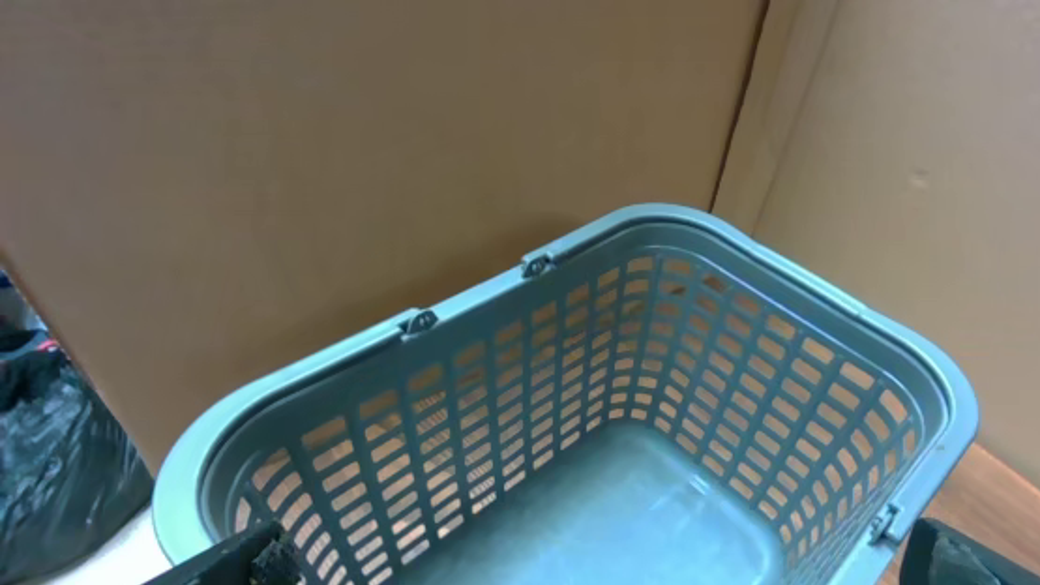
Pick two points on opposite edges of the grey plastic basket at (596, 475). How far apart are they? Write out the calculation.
True span ≈ 44.2 cm
Edge pixels: (180, 438), (969, 438)
Span in pixels = 969 − 180 = 789 px
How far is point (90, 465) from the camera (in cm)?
121.1
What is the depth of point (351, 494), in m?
0.415
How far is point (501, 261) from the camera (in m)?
0.657
